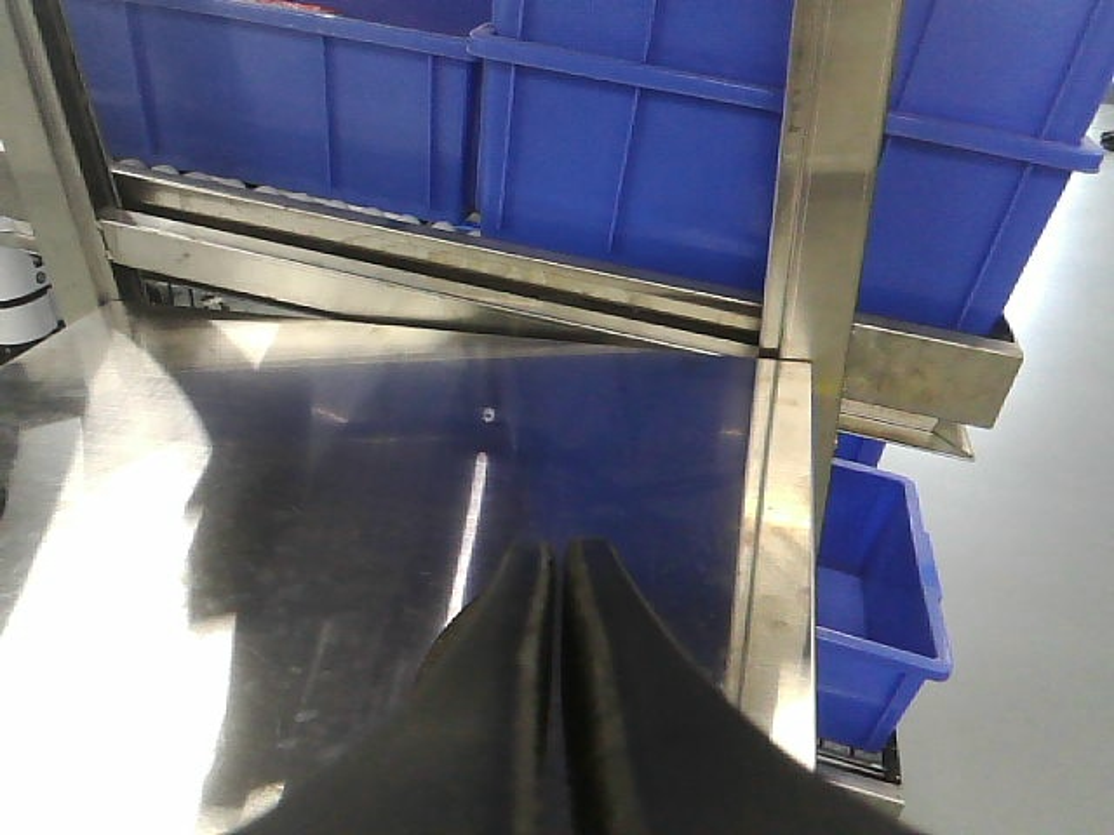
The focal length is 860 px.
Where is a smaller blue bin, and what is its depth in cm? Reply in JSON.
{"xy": [883, 665], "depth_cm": 101.6}
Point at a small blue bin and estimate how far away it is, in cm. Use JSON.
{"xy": [345, 105], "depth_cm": 77.5}
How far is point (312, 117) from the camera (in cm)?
78.9
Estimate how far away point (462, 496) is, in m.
0.511
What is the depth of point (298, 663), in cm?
40.2
